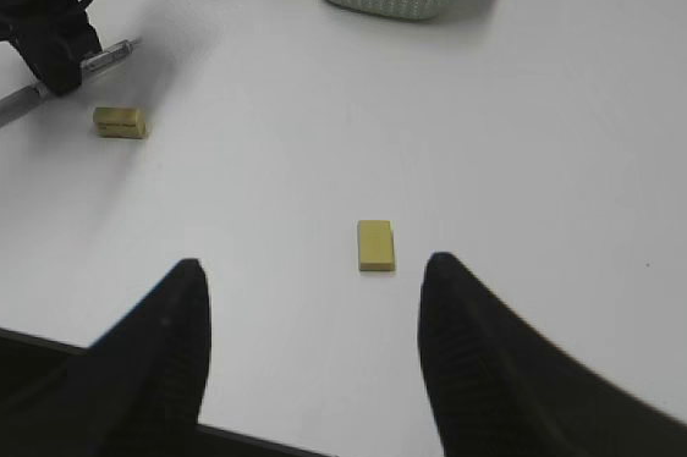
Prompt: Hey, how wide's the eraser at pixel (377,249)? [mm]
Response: 22mm

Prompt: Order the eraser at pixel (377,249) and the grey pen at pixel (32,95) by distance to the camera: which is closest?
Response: the eraser

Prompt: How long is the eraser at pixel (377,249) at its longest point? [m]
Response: 0.033m

